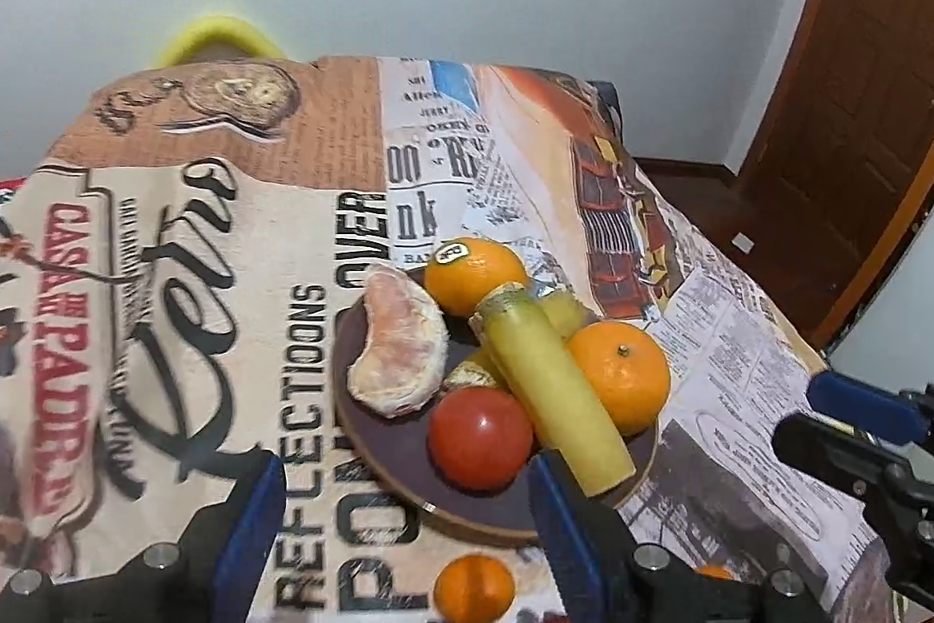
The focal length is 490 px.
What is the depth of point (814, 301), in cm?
141.4
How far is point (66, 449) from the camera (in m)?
0.221
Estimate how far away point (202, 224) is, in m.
0.324
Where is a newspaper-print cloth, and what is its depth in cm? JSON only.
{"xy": [138, 325], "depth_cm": 25.9}
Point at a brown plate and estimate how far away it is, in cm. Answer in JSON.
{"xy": [392, 447], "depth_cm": 23.5}
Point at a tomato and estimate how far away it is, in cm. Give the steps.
Position in the image: (481, 430)
Edges: (427, 439), (533, 439)
Apparent span = 533 - 427 = 106 px
Real span ~ 4.9 cm
Distance = focal length * real span / apparent span = 490 * 4.9 / 106 = 22.7 cm
